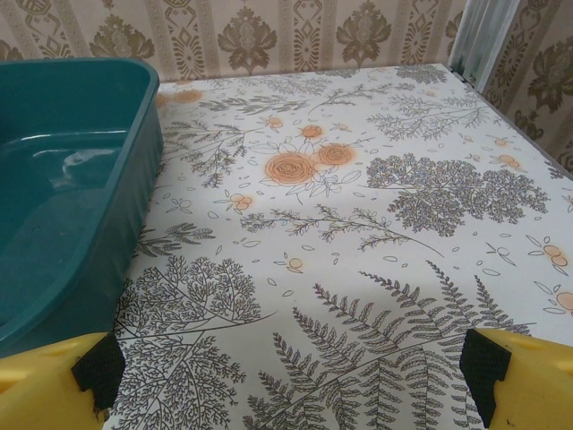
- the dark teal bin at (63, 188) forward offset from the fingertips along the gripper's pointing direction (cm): 17.4
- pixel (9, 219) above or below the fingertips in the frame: above
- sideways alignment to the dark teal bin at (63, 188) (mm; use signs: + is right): -168
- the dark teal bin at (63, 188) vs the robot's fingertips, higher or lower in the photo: higher
